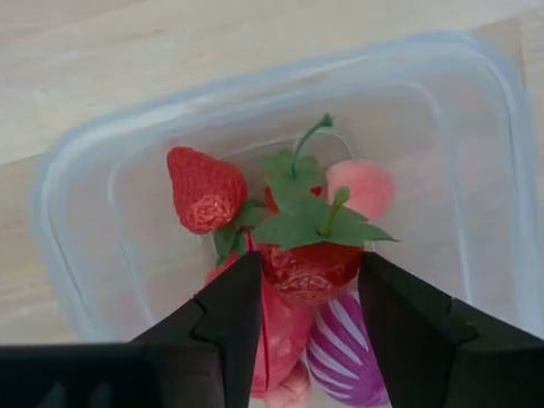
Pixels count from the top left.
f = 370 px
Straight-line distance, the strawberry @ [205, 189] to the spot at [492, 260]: 153mm.
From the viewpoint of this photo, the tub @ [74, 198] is 172mm away.
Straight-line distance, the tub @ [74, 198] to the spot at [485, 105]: 198mm.
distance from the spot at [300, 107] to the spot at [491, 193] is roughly 105mm
